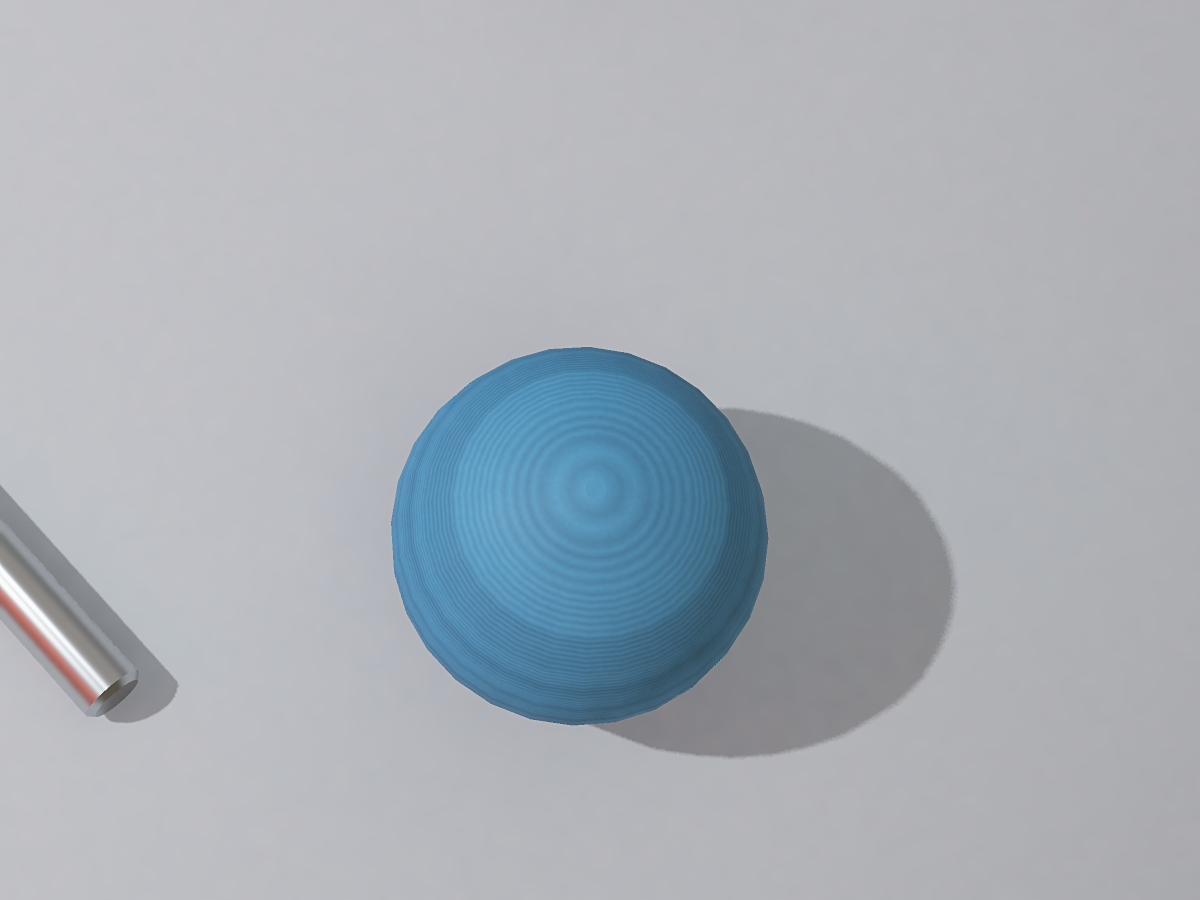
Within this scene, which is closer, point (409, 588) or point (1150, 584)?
point (409, 588)

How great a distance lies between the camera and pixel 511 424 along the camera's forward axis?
0.912ft

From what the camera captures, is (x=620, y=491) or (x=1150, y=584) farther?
(x=1150, y=584)

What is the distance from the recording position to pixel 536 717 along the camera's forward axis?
292mm

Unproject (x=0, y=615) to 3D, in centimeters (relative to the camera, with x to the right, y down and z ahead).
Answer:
(-9.4, 2.6, 30.9)

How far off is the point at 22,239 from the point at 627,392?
0.117 metres

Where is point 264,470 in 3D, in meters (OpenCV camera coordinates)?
(-0.055, 0.003, 0.327)

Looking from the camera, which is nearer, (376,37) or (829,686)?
(829,686)

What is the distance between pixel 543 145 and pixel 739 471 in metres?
0.088

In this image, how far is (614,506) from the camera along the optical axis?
0.892 feet

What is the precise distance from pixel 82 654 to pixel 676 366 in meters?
0.109

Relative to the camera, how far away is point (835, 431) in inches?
13.28

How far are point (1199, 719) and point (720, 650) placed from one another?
9.3cm

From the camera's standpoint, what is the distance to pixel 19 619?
307 mm

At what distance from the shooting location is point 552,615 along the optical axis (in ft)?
0.895

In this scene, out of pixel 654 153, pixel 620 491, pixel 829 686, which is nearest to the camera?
pixel 620 491

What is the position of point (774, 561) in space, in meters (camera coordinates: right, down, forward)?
(0.029, 0.019, 0.330)

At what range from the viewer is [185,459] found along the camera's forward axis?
0.326m

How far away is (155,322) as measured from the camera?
332 mm

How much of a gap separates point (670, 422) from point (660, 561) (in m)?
0.021

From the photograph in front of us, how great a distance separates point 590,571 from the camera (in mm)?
271

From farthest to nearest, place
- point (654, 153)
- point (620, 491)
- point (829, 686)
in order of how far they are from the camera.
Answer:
1. point (654, 153)
2. point (829, 686)
3. point (620, 491)

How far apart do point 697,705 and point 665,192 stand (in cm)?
9.0
